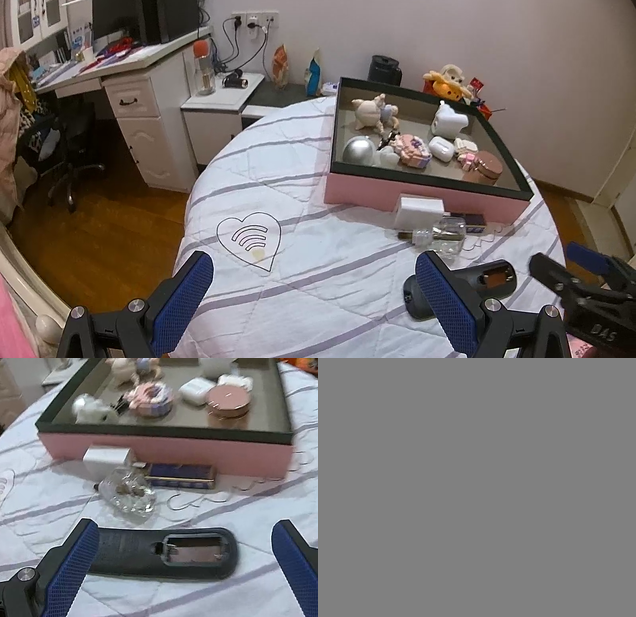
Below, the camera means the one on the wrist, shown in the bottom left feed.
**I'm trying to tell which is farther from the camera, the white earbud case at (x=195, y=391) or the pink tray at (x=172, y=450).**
The more distant is the white earbud case.

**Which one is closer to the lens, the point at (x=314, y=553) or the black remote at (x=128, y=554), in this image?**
Closer: the point at (x=314, y=553)

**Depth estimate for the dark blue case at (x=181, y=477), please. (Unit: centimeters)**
About 24.2 centimeters from the camera.

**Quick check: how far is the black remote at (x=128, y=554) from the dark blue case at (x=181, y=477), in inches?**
Around 3.5 inches, point to point.

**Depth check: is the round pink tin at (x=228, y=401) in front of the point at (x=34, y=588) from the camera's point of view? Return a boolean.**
false

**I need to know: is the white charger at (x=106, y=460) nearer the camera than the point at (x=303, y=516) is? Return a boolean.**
false

